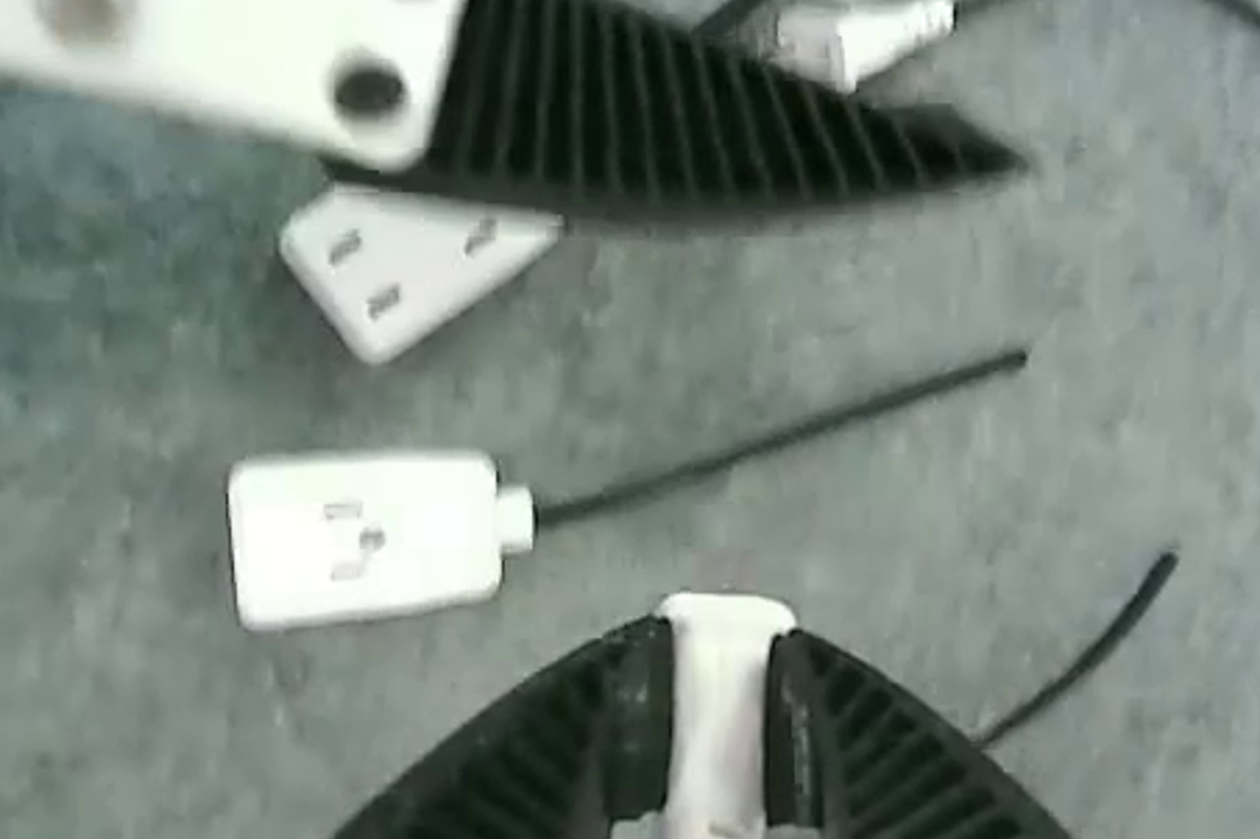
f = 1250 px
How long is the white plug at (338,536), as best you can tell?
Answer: 5.6 cm.
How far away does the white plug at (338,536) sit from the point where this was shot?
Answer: 24.0 cm.
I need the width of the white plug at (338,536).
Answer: 3.1 cm.
